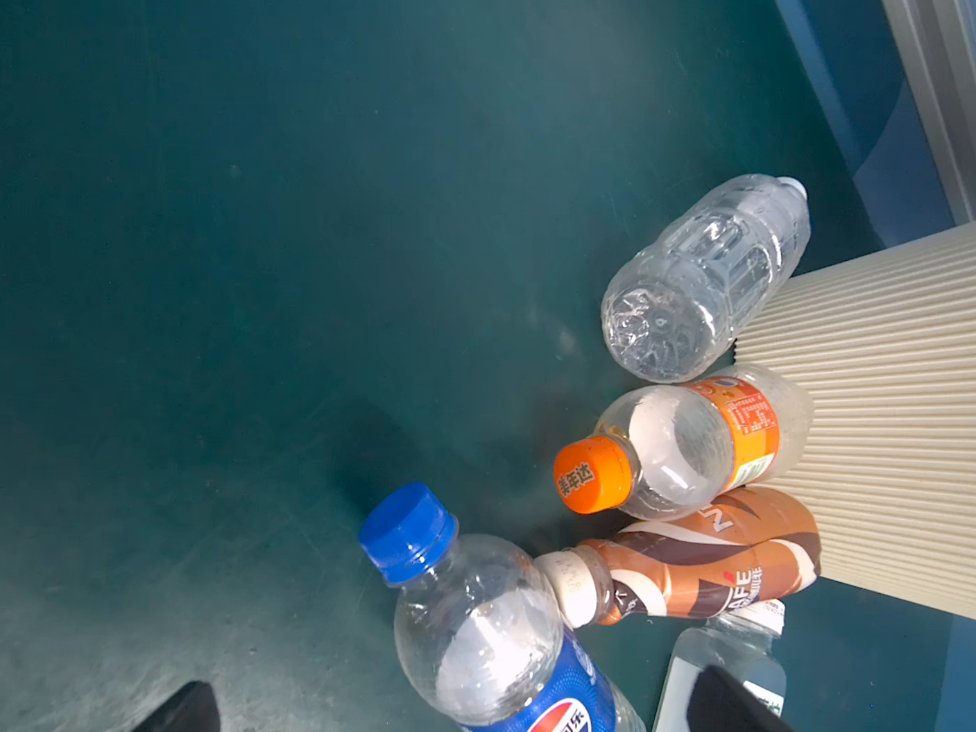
<question>For this image, determine the depth of the blue-capped bottle at pixel (495,662).
(a) 8 centimetres (b) 15 centimetres (c) 4 centimetres (d) 2 centimetres</question>
<answer>b</answer>
<question>What gripper opening do I need for the orange cap?
(a) 3 centimetres (b) 5 centimetres (c) 16 centimetres (d) 9 centimetres</question>
<answer>a</answer>
<question>Tell me how far into the scene the orange cap sits, measured from the camera.
(a) 19 centimetres (b) 33 centimetres</question>
<answer>a</answer>
